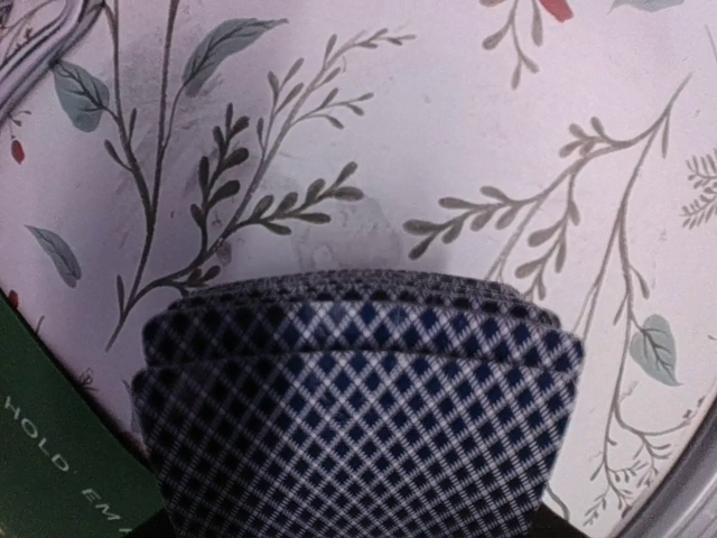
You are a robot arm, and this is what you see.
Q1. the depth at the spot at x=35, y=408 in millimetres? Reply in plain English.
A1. Estimated at 101 millimetres.

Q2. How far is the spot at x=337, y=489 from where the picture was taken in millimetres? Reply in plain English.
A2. The spot at x=337, y=489 sits about 51 millimetres away.

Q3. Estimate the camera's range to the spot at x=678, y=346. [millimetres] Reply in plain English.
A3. 84 millimetres, roughly.

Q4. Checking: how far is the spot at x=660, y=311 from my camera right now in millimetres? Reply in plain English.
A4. The depth is 81 millimetres.

